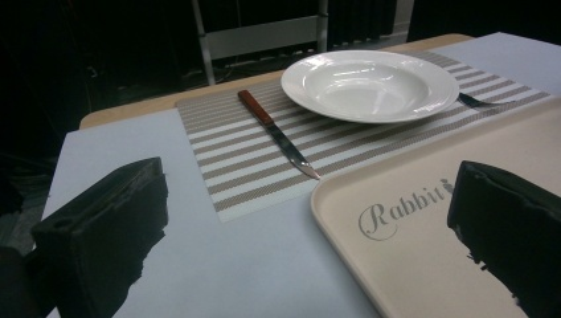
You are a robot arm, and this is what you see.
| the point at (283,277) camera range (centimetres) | 20 |
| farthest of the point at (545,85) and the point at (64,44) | point at (64,44) |
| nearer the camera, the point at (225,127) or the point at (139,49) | point at (225,127) |
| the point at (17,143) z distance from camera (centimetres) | 123 |
